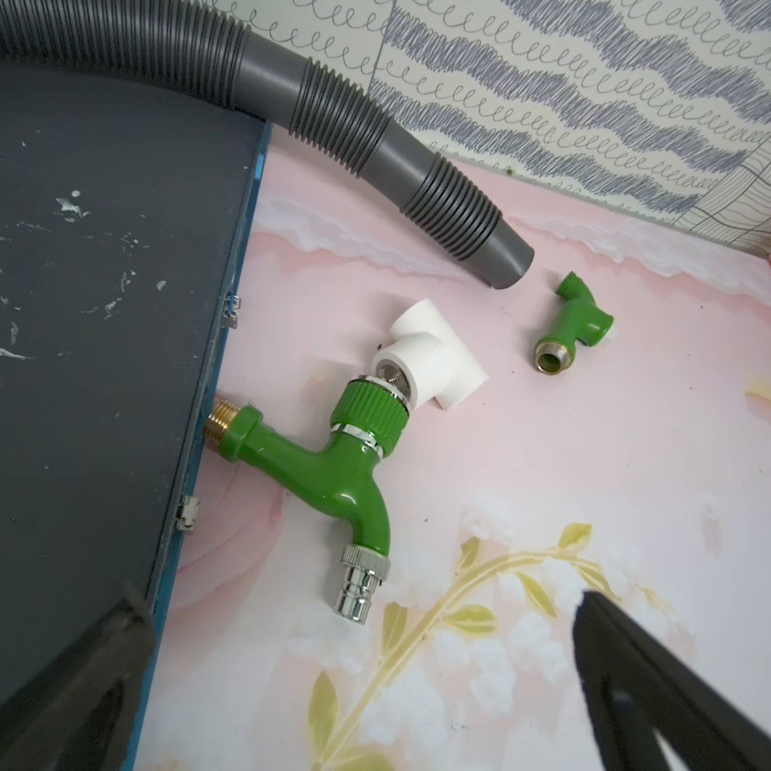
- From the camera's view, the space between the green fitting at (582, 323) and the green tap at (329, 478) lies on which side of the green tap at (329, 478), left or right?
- right
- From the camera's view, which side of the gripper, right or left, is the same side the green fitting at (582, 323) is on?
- right
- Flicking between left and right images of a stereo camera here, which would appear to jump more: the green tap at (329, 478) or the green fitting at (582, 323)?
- the green tap
